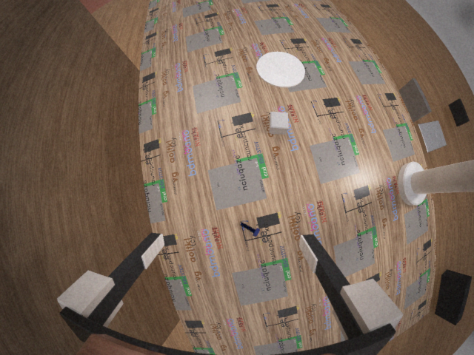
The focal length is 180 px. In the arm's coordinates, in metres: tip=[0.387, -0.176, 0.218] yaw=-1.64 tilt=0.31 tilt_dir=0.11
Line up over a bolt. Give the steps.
Bolt: pixel (251, 229)
Going straight down, the gripper lands at: (242, 221)
Gap right in the image ~ 0.014 m
Gap up in the image ~ -0.011 m
Image right, in the arm's axes = (cos(yaw), sin(yaw)) = (cos(-1.64), sin(-1.64)) = (-0.069, -0.998)
Image up, in the arm's axes = (-sin(yaw), cos(yaw)) = (0.998, -0.069)
Move = gap right * image right + gap up * image up = 0.014 * (-0.069, -0.998) + (-0.011) * (0.998, -0.069) = (-0.012, -0.013) m
Target = tip + move = (0.387, -0.176) + (-0.012, -0.013) = (0.375, -0.189) m
Length of the move = sqrt((-0.012)**2 + (-0.013)**2) = 0.018 m
Lined up before moving (within 0.02 m)? 0.018 < 0.02, so yes
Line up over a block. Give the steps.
Block: pixel (278, 123)
Going straight down, the gripper lands at: (242, 221)
Gap right in the image ~ 0.060 m
Gap up in the image ~ 0.155 m
Image right, in the arm's axes = (cos(yaw), sin(yaw)) = (cos(-1.64), sin(-1.64)) = (-0.069, -0.998)
Image up, in the arm's axes = (-sin(yaw), cos(yaw)) = (0.998, -0.069)
Move = gap right * image right + gap up * image up = 0.060 * (-0.069, -0.998) + 0.155 * (0.998, -0.069) = (0.151, -0.071) m
Target = tip + move = (0.387, -0.176) + (0.151, -0.071) = (0.538, -0.247) m
Length of the move = sqrt(0.151**2 + (-0.071)**2) = 0.167 m
Lined up before moving (within 0.02 m)? 0.167 >= 0.02, so no
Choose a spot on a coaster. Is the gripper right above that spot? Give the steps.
Coaster: pixel (281, 69)
Going straight down, the gripper lands at: (242, 221)
Gap right in the image ~ 0.081 m
Gap up in the image ~ 0.288 m
Image right, in the arm's axes = (cos(yaw), sin(yaw)) = (cos(-1.64), sin(-1.64)) = (-0.069, -0.998)
Image up, in the arm's axes = (-sin(yaw), cos(yaw)) = (0.998, -0.069)
Move = gap right * image right + gap up * image up = 0.081 * (-0.069, -0.998) + 0.288 * (0.998, -0.069) = (0.282, -0.101) m
Target = tip + move = (0.387, -0.176) + (0.282, -0.101) = (0.669, -0.277) m
Length of the move = sqrt(0.282**2 + (-0.101)**2) = 0.300 m
Lined up (within 0.02 m)? 0.300 >= 0.02, so no
